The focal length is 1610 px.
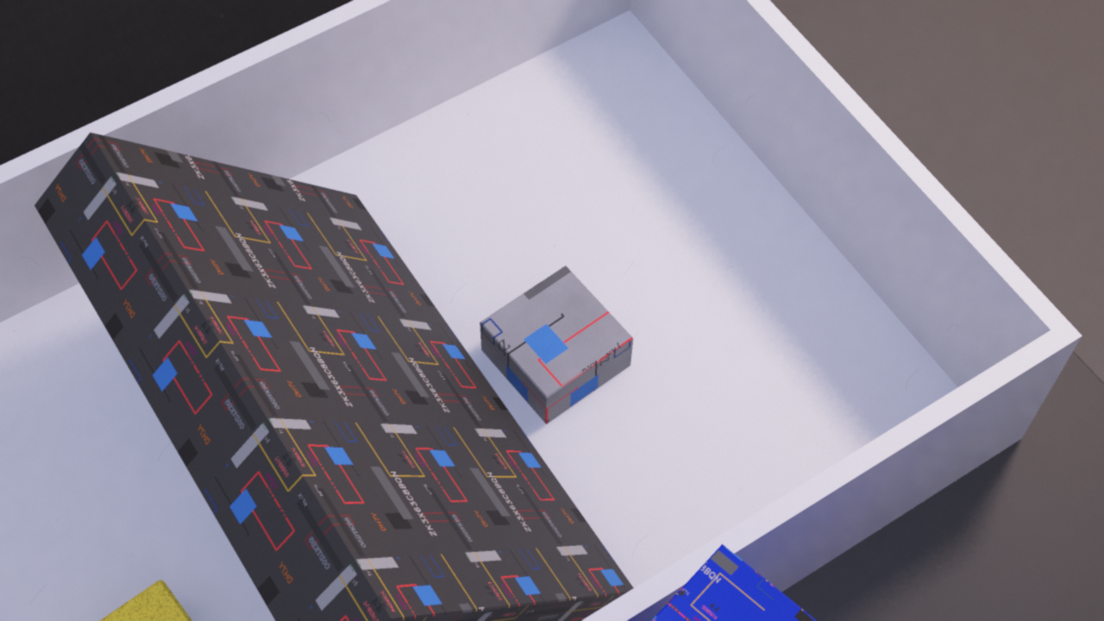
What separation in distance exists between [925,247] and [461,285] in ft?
0.910

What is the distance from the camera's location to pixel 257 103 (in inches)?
37.26

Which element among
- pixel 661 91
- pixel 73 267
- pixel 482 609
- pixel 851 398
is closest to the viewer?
pixel 482 609

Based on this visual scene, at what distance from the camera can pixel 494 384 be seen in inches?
37.26

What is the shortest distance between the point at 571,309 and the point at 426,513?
0.701ft

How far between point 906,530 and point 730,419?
11.7 cm

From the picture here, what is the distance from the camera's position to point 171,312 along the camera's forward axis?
2.487 feet

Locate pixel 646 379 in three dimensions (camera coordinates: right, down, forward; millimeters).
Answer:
(56, 40, 949)

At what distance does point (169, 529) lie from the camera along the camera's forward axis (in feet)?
2.947

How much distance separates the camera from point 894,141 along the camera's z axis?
89.4cm

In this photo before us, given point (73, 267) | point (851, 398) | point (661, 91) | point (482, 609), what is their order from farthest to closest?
point (661, 91) > point (851, 398) > point (73, 267) > point (482, 609)

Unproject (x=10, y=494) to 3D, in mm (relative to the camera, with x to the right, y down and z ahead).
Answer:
(-305, 104, 908)

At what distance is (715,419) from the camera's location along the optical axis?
3.069 ft

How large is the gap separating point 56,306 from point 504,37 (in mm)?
326

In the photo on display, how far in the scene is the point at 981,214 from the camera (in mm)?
2064

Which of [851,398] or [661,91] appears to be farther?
[661,91]

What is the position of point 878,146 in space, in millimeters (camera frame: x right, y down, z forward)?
(182, -91, 895)

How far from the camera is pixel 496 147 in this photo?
1034mm

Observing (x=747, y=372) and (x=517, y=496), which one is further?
(x=747, y=372)

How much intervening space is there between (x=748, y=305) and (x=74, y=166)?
1.320ft

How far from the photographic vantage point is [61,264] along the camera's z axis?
0.956m

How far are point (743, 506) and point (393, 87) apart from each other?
0.341 m

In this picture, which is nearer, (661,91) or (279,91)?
(279,91)
